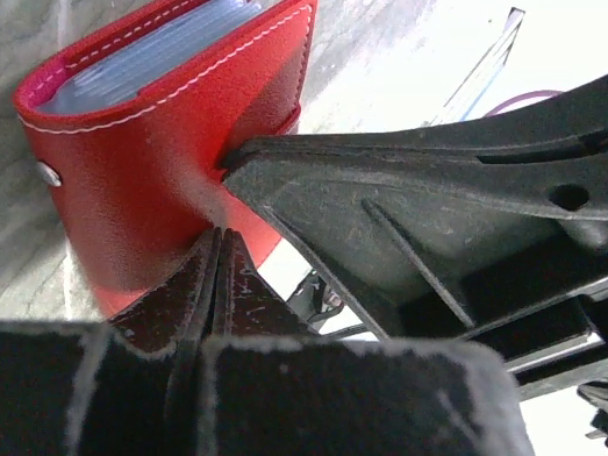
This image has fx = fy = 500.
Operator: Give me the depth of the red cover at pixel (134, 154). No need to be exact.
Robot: approximately 10 centimeters
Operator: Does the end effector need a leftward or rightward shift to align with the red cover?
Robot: left
